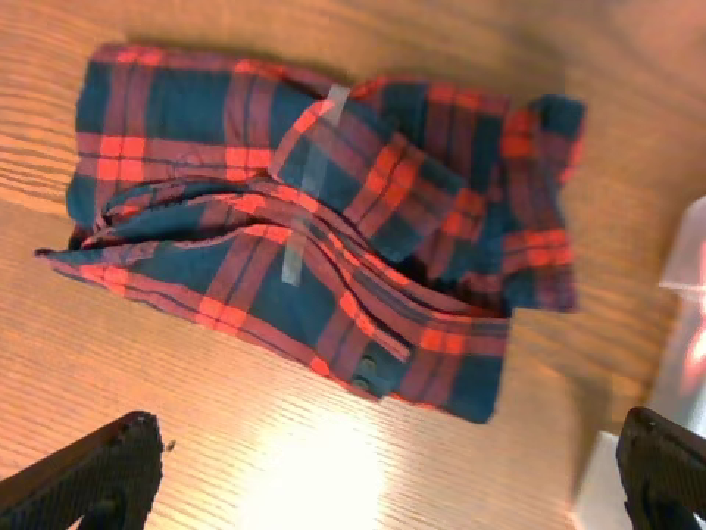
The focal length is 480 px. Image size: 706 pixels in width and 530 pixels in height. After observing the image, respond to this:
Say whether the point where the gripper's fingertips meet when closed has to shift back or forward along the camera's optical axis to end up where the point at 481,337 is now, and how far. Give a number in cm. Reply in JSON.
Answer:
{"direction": "forward", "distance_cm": 19.0}

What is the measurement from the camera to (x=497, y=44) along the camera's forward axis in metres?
0.328

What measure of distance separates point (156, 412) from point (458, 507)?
0.220 meters

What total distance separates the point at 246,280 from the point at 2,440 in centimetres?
23.0

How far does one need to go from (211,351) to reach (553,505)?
0.256 meters

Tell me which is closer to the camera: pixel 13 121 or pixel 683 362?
pixel 683 362

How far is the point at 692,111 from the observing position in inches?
12.13

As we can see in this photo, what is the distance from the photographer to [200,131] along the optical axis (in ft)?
1.000

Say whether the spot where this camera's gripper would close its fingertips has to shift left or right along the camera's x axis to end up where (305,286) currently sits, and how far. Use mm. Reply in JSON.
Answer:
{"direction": "left", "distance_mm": 33}

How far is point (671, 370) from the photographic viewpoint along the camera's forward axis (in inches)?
11.63

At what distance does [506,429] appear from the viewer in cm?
31.4

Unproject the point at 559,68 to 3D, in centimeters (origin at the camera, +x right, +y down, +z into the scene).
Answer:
(14.3, -13.6, 32.1)

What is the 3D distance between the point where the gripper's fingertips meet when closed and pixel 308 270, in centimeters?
19.9

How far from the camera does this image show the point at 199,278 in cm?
31.1

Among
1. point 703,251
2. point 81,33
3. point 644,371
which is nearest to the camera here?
point 703,251

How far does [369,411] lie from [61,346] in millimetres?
230

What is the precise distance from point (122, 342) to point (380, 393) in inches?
7.57

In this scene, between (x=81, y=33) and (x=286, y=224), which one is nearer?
(x=286, y=224)

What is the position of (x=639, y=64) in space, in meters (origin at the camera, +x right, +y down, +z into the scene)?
(0.196, -0.138, 0.314)

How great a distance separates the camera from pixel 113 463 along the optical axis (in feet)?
0.281

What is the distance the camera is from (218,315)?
31.2cm

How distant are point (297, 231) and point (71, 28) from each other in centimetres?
25.2

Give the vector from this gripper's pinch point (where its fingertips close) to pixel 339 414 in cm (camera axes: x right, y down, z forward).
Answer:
(-1.4, 6.9, 23.4)

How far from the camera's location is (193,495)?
0.340 m

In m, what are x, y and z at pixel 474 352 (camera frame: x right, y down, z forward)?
(0.073, 0.052, 0.282)

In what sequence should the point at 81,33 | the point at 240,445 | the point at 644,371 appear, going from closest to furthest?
the point at 644,371 < the point at 240,445 < the point at 81,33
